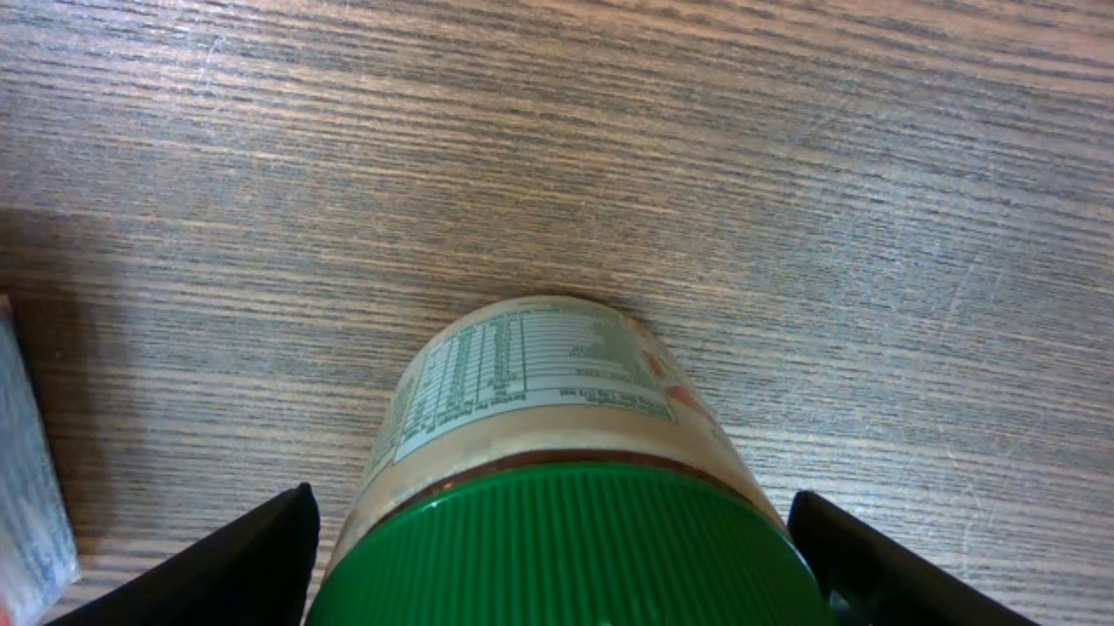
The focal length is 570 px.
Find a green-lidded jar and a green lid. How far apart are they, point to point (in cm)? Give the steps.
Green-lidded jar: pixel (563, 505), depth ≈ 6.0 cm
Green lid: pixel (594, 545), depth ≈ 5.7 cm
Offset in the image plane ≈ 0.4 cm
Depth offset = 6.0 - 5.7 = 0.3 cm
Total distance = √(offset in the image plane² + depth offset²) = √(0.4² + 0.3²) = 0.5 cm
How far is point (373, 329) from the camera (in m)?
0.121
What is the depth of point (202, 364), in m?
0.121
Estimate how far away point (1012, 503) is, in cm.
15.0
